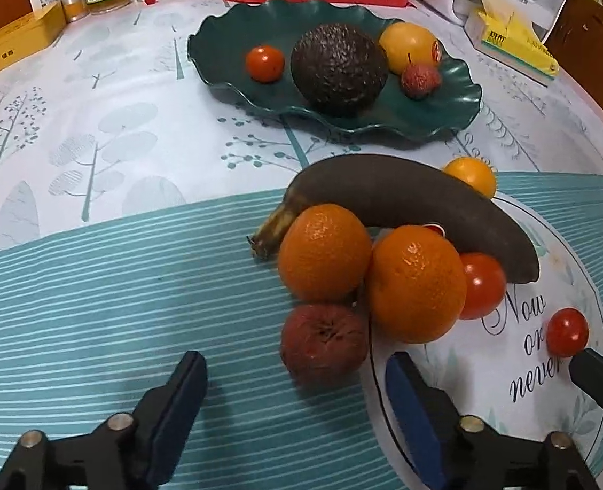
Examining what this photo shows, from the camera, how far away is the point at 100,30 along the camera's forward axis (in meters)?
0.292

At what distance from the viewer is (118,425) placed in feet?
0.211

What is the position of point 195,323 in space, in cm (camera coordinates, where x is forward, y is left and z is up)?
(13.2, 4.5, -3.3)

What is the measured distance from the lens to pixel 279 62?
0.207 meters

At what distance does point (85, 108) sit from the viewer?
7.92 inches

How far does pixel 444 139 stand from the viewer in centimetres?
22.0

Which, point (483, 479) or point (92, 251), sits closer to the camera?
point (483, 479)

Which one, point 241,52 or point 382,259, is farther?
point 241,52

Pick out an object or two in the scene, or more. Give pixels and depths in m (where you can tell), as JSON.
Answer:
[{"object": "dark banana", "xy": [400, 200], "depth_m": 0.146}, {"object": "small red fruit", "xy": [421, 80], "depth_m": 0.215}, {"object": "brown-red fruit", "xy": [323, 345], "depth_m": 0.108}, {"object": "dark green plate", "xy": [432, 117], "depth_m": 0.215}, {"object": "avocado", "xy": [339, 67], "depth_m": 0.167}, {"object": "yellow carton", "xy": [6, 48]}]

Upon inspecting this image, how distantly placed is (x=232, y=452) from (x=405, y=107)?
0.801ft

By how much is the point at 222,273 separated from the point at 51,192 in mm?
128

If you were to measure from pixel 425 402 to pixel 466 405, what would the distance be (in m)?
0.068

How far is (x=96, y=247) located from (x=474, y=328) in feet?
0.640

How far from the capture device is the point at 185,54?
9.74 inches

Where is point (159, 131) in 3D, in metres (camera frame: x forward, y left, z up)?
(0.190, 0.091, 0.075)

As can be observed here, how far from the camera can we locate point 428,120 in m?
0.212

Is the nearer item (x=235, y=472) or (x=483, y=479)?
(x=483, y=479)

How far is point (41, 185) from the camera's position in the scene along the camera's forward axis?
6.31 inches
